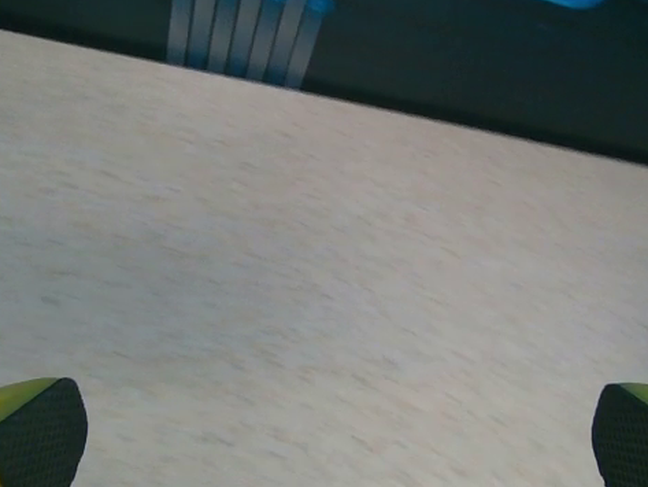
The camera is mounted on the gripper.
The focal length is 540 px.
which farther the spot at (282, 211) or the spot at (107, 355): The spot at (282, 211).
the spot at (128, 162) distance to camera: 38.9 cm.
the spot at (567, 242) to the spot at (45, 354) straight line: 42.5 cm.
the spot at (567, 242) range from camera: 48.5 cm.
sensor-to-spot at (439, 388) distance: 35.5 cm.
depth to the spot at (92, 4): 43.8 cm.
